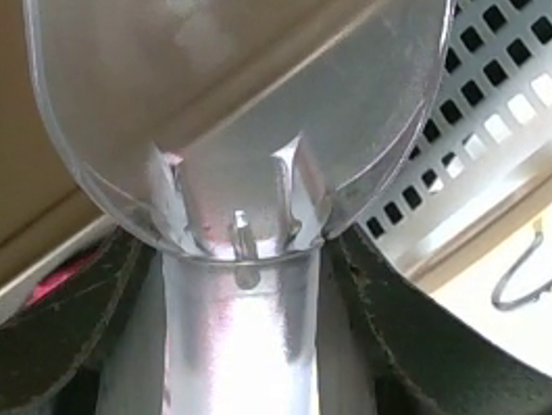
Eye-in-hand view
Along the viewing direction, how far away is the spot at pixel x=98, y=11? Measure in centimetres.
13.3 cm

Camera distance of the spot at pixel x=215, y=186? Measure in centimetres.
13.2 cm

Quick check: how far is the spot at pixel x=138, y=365 from the spot at pixel x=403, y=349? Measure in centimetres.
3.3 cm

Quick one: depth of the spot at pixel x=138, y=365? Measure in centimetres.
9.9 cm

the depth at the spot at pixel x=380, y=119? Measure in centimetres.
13.8 cm

Which has the larger distance to the camera, the spot at pixel x=403, y=349 or the spot at pixel x=205, y=340?
The spot at pixel x=205, y=340

Depth to the spot at pixel x=113, y=336, please. Measure in centimetres.
8.8 cm

